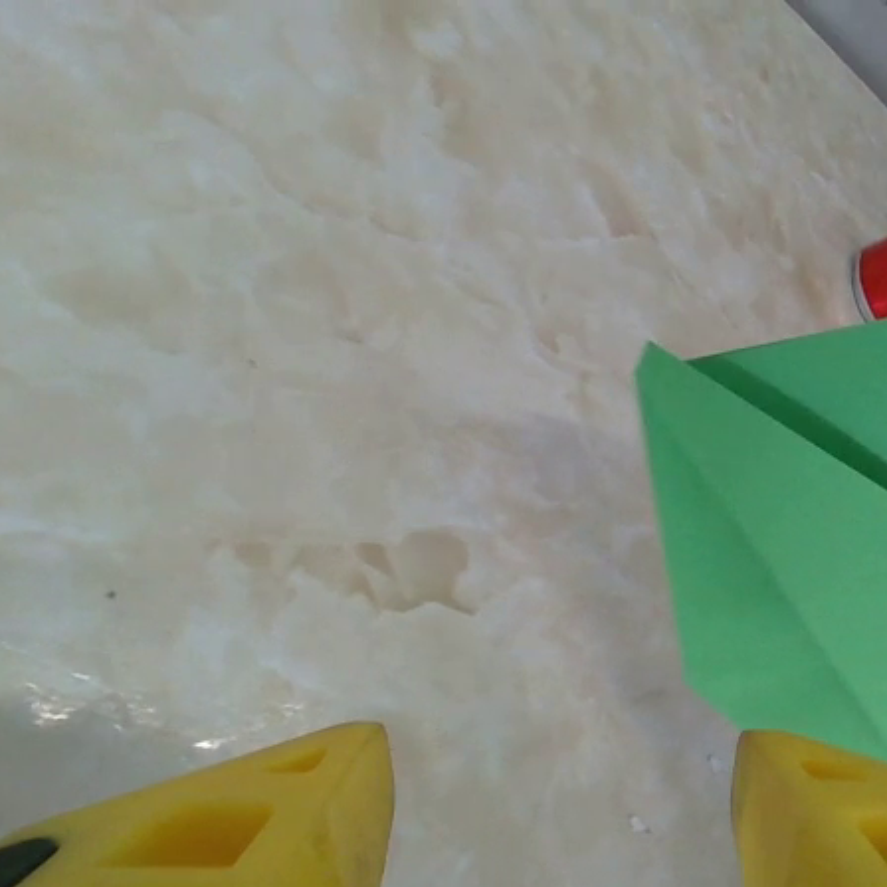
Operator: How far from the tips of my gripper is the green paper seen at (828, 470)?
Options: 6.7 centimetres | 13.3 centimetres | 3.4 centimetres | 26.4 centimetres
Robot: 13.3 centimetres
